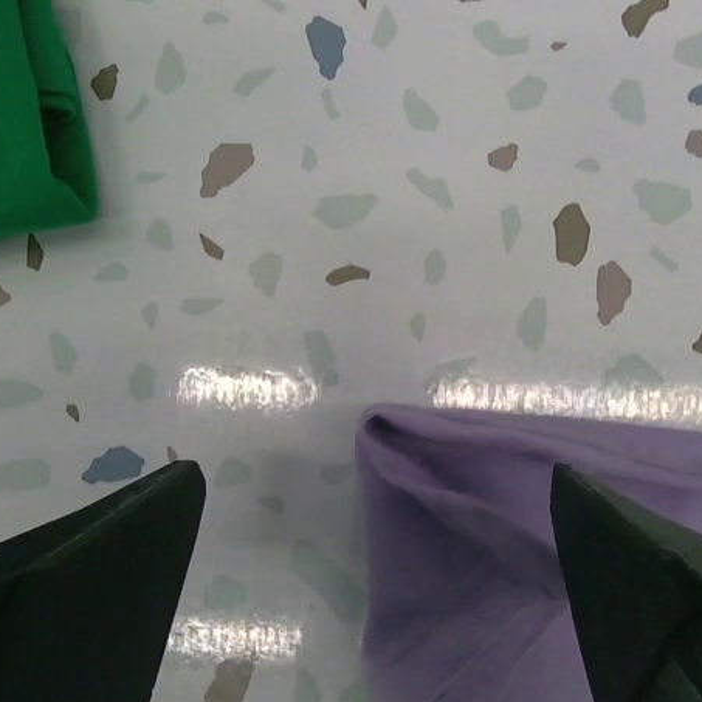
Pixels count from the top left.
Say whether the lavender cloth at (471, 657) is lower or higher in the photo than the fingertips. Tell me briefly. The lavender cloth at (471, 657) is lower in the photo.
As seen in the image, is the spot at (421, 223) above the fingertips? Yes.
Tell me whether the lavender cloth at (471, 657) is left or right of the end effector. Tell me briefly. Looks like right.
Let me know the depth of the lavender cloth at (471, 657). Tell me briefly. 191 mm or so.
